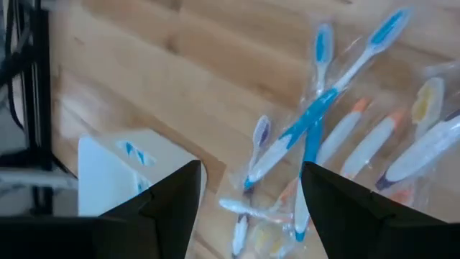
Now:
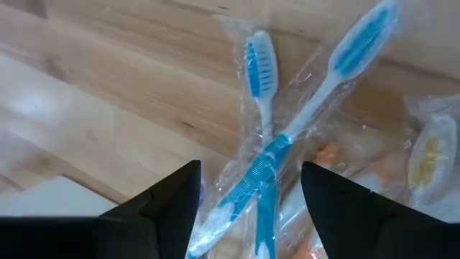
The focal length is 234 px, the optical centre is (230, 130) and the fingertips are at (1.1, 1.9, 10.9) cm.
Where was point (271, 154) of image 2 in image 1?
[323, 100]
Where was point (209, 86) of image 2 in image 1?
[286, 58]
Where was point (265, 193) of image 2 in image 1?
[314, 129]
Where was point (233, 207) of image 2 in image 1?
[289, 139]
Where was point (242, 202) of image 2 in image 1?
[297, 135]
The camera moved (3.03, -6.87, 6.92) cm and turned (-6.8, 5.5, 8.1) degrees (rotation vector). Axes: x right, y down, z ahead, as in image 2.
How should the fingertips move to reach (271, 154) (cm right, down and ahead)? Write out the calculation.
Same point in image 1: (323, 100)
Lens distortion: small
Corrected for the turn = (323, 100) rotated by (6.8, -5.5, -8.1) degrees = (293, 61)
Shift in y = 61 - 154 = -93 px
Pixels from centre = 61 - 130 = -69 px
Depth = (focal length * move down - pixels from centre * move ahead) / shift = (234 * (-6.87) - (-69) * 6.92) / (-93) = (-1607.58 - (-477.48)) / (-93) = -1130.1 / (-93) = 12.2 cm
Right of the camera = (x - centre x) * depth / focal length = (271 - 230) * 12.2 / 234 = 2.1 cm
Down from the camera = (y - centre y) * depth / focal length = (154 - 130) * 12.2 / 234 = 1.3 cm
Offset = (right, down, depth) - fingertips = (2.1, 1.3, 12.2) - (1.1, 1.9, 10.9) = (1.0, -0.6, 1.3) cm
Between the fingers? maybe
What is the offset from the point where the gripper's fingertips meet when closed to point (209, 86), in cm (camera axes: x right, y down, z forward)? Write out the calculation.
Same point in image 1: (286, 58)
Lens distortion: small
Corrected for the turn = (286, 58) rotated by (6.8, -5.5, -8.1) degrees = (252, 22)
Shift in y = 22 - 86 = -64 px
Pixels from centre = 22 - 130 = -108 px
Depth = (focal length * move down - pixels from centre * move ahead) / shift = (234 * (-6.87) - (-108) * 6.92) / (-64) = (-1607.58 - (-747.36)) / (-64) = -860.22 / (-64) = 13.4 cm
Right of the camera = (x - centre x) * depth / focal length = (209 - 230) * 13.4 / 234 = -1.2 cm
Down from the camera = (y - centre y) * depth / focal length = (86 - 130) * 13.4 / 234 = -2.5 cm
Offset = (right, down, depth) - fingertips = (-1.2, -2.5, 13.4) - (1.1, 1.9, 10.9) = (-2.3, -4.4, 2.5) cm
Between the fingers? no
